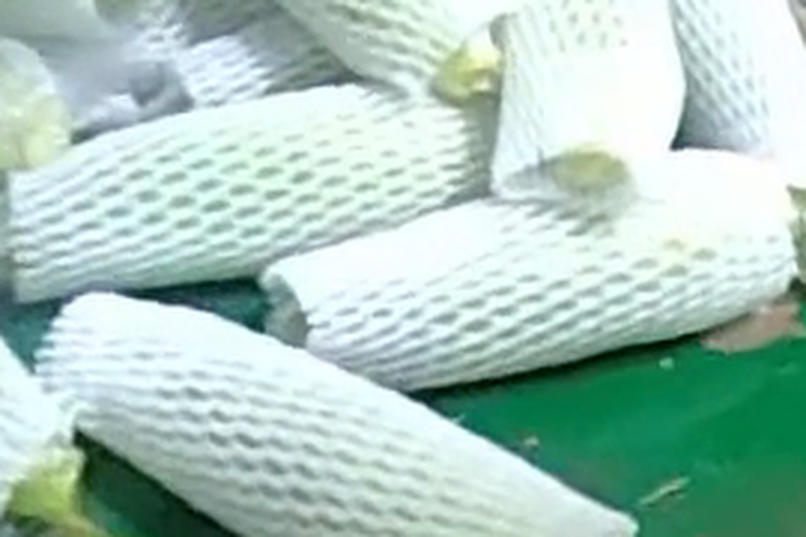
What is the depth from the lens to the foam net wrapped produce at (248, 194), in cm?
68.6
